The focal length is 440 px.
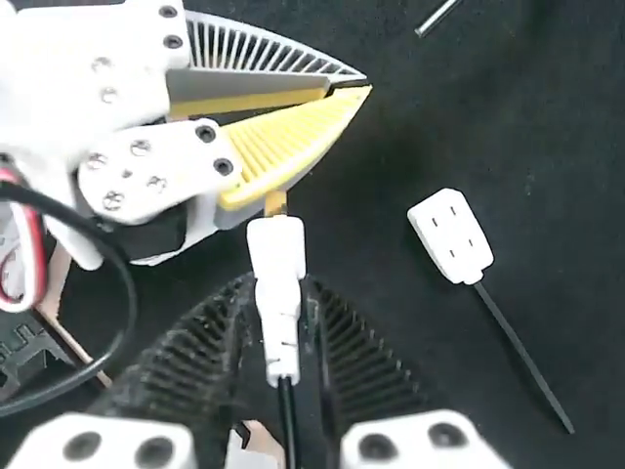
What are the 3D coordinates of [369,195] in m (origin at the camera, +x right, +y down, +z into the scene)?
(0.037, -0.019, 0.261)

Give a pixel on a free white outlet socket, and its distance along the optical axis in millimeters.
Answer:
[449, 235], 249 millimeters

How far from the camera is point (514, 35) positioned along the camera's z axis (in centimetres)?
24.9

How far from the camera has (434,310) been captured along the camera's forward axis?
0.271 meters

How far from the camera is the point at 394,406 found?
84mm

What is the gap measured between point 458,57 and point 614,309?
0.181 metres

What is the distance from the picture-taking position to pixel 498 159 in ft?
0.853

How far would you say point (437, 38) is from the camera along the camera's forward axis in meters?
0.249

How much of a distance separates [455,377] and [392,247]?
0.091 meters

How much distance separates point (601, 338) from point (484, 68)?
18.0 centimetres

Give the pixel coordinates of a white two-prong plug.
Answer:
[277,279]

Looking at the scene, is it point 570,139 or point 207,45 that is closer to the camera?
point 207,45

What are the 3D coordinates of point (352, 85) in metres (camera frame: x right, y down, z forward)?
(0.016, -0.050, 0.155)

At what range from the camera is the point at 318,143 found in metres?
0.138

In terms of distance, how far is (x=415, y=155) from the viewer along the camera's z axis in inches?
10.18

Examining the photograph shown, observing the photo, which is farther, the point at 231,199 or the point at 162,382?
the point at 231,199

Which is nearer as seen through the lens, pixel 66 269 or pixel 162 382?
pixel 162 382

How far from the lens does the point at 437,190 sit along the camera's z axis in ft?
0.858

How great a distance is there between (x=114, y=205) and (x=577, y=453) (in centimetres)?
32.0
